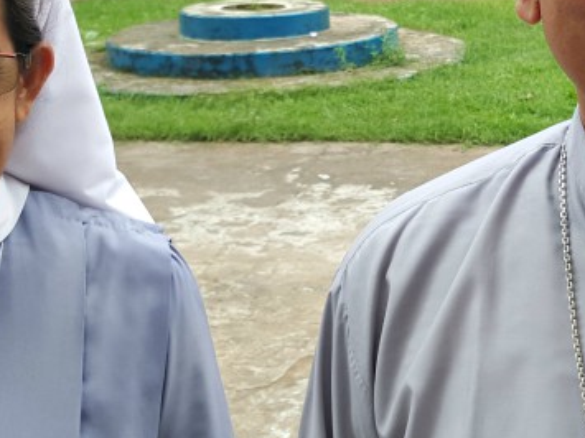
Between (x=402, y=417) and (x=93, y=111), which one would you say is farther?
(x=93, y=111)

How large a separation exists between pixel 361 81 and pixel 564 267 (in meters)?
7.53

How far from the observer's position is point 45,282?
1.91 metres

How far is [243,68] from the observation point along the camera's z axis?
9.37 metres

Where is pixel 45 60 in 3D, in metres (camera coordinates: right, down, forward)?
(-0.34, -0.22, 1.94)

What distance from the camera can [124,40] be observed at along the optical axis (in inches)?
397

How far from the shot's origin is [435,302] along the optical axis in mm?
1545

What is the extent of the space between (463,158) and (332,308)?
5.47m

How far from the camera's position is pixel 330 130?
7602 millimetres

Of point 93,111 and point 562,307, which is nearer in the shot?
point 562,307

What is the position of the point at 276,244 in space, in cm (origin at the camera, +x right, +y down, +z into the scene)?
(-7, 10, 581)

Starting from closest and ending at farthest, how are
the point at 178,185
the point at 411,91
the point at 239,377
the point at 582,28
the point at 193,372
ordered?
the point at 582,28 < the point at 193,372 < the point at 239,377 < the point at 178,185 < the point at 411,91

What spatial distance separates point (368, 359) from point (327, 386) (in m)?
0.08

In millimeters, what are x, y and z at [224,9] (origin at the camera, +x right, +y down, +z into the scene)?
(-481, -1498, 10061)

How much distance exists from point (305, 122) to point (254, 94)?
3.53 ft

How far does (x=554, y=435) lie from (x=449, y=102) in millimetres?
6792

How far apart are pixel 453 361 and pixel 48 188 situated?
77cm

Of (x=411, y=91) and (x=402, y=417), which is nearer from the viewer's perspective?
(x=402, y=417)

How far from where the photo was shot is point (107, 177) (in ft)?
6.80

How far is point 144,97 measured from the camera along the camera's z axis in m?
8.75

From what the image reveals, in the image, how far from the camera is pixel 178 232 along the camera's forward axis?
238 inches

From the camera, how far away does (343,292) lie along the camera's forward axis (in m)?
1.62

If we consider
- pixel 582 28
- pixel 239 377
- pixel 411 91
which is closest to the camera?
pixel 582 28
